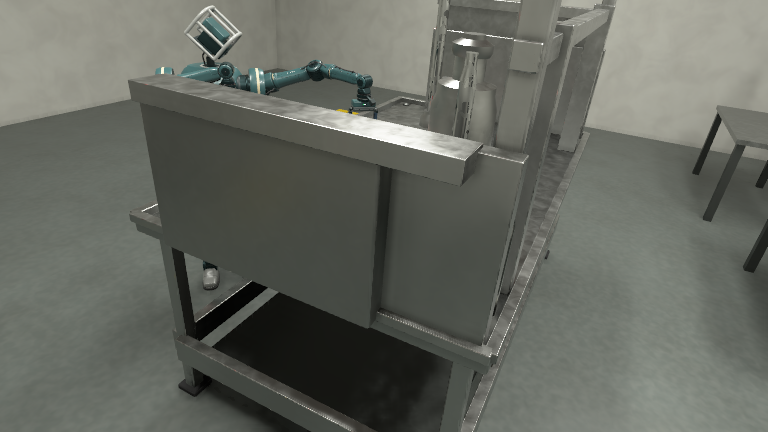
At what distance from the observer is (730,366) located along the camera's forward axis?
2.53 m

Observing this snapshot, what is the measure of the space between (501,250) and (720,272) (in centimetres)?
320.6

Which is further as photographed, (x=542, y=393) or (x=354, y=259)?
(x=542, y=393)

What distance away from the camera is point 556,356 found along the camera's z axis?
2507 millimetres

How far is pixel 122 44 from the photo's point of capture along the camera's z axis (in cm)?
591.3

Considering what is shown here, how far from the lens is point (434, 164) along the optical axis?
0.96 metres

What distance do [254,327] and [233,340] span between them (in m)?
0.12

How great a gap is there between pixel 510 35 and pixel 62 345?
122.33 inches

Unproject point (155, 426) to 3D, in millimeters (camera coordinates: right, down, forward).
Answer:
(-974, 897, 1971)

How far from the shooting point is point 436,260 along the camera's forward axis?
45.84 inches

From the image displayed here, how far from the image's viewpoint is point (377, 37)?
7.52 metres

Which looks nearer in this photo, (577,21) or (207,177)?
(207,177)

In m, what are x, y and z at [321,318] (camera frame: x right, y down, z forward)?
(-0.317, 0.520, 2.347)

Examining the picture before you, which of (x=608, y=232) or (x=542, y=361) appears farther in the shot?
(x=608, y=232)

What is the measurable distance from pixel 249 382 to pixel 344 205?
3.448 feet

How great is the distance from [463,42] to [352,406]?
1569mm

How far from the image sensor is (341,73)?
221.2 cm

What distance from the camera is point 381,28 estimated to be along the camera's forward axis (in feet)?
24.37

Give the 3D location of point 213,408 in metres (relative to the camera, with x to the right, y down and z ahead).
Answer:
(-0.763, 0.862, 2.069)

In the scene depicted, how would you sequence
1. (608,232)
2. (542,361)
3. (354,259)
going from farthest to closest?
1. (608,232)
2. (542,361)
3. (354,259)

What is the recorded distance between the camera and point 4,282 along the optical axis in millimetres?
2726

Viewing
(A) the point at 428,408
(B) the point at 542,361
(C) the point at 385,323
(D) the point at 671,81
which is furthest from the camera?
(D) the point at 671,81

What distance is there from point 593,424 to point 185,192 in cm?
201.9
